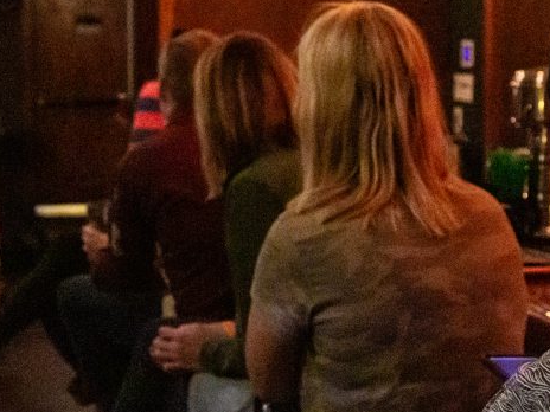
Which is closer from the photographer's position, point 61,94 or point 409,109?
point 409,109

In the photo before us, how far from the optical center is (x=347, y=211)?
6.91 feet

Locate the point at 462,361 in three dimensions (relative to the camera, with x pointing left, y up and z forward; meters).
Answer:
(-0.30, -0.25, 2.14)

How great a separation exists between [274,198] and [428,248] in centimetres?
60

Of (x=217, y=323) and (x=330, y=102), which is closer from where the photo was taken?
(x=330, y=102)

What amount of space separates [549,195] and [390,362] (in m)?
1.72

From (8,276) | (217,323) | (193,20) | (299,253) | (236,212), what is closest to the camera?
(299,253)

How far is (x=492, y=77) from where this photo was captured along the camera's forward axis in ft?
19.1

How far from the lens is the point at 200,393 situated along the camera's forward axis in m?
3.10

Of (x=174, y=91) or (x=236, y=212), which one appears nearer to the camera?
(x=236, y=212)

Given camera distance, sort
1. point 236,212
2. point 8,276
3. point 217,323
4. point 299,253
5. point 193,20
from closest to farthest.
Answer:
point 299,253
point 236,212
point 217,323
point 193,20
point 8,276

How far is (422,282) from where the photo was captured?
2.10 metres

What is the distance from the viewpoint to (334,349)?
6.90 feet

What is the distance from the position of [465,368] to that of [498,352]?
0.07 m

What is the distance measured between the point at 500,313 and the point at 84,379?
2.19 metres

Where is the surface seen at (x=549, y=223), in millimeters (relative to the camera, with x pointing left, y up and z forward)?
(-771, -48, 3728)

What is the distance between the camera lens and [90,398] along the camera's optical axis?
4.11m

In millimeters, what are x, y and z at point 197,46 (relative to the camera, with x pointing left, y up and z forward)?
(208, 427, 3500)

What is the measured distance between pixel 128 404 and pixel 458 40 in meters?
3.34

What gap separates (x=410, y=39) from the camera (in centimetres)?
223

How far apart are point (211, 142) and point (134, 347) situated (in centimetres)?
101

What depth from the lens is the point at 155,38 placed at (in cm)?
727

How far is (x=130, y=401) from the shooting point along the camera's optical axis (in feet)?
11.7
